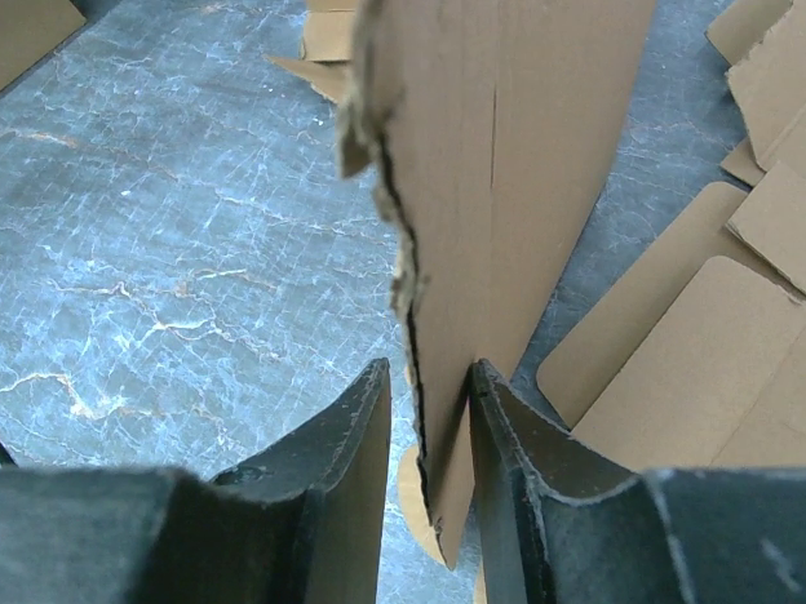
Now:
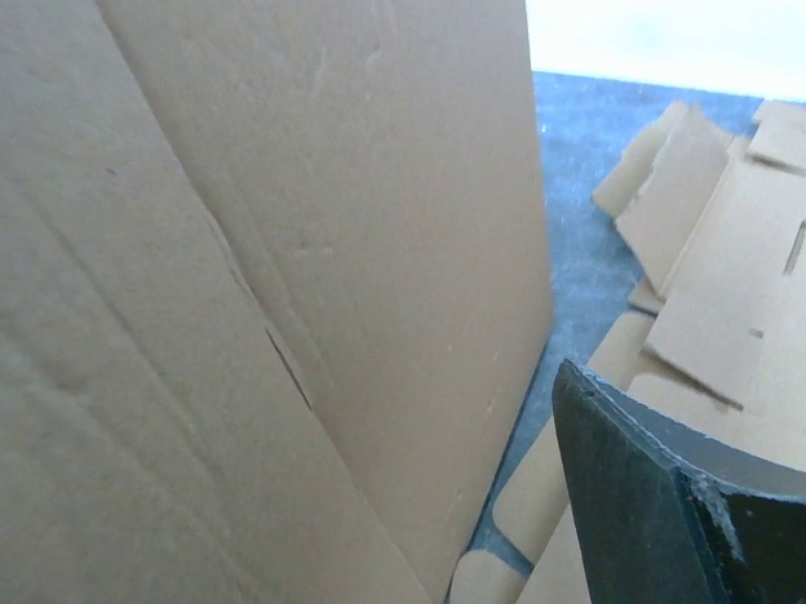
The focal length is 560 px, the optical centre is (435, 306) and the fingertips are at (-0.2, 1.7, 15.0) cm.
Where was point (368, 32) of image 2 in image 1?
out of view
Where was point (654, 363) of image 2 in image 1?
[734, 244]
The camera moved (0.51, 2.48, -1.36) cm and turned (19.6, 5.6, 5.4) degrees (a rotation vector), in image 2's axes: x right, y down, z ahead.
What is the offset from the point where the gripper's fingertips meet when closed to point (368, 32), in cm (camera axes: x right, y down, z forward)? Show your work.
In image 1: out of view, so can't triangulate
Depth by eye: about 13.4 cm
Right of the camera = (x - centre x) * depth / focal length = (368 - 435) * 13.4 / 560 = -1.6 cm
Down from the camera = (y - centre y) * depth / focal length = (32 - 306) * 13.4 / 560 = -6.6 cm
From the fingertips = (right, down, depth) - fingertips = (-1.6, -6.6, 13.4) - (-0.2, 1.7, 15.0) = (-1.4, -8.3, -1.6) cm
Would closing now pinch that exact spot? no
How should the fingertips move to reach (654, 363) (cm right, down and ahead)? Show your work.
In image 1: (734, 244)
Lens distortion: small
Corrected for the turn = (734, 244) rotated by (-19.6, -5.6, -5.4) degrees = (672, 412)
Shift in y = 412 - 363 = 49 px
Pixels from centre = 412 - 306 = 106 px
Depth = (focal length * move down - pixels from centre * move ahead) / shift = (560 * 2.48 - 106 * (-1.36)) / 49 = (1388.8 - (-144.16)) / 49 = 1532.96 / 49 = 31.3 cm
Right of the camera = (x - centre x) * depth / focal length = (654 - 435) * 31.3 / 560 = 12.2 cm
Down from the camera = (y - centre y) * depth / focal length = (363 - 306) * 31.3 / 560 = 3.2 cm
From the fingertips = (right, down, depth) - fingertips = (12.2, 3.2, 31.3) - (-0.2, 1.7, 15.0) = (12.4, 1.5, 16.3) cm
Would closing now pinch that exact spot? no
